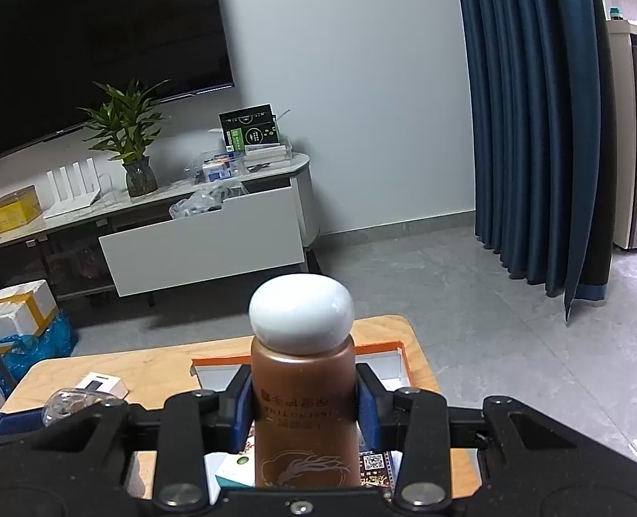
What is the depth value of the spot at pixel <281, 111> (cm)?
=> 150.3cm.
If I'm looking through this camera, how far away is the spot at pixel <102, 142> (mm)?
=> 1258mm.
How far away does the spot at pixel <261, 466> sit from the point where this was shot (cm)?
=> 12.2cm.
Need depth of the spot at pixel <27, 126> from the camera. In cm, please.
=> 130.4cm.
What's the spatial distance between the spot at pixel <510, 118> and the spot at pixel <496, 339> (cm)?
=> 69.1cm.
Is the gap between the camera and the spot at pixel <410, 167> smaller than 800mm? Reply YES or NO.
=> NO.
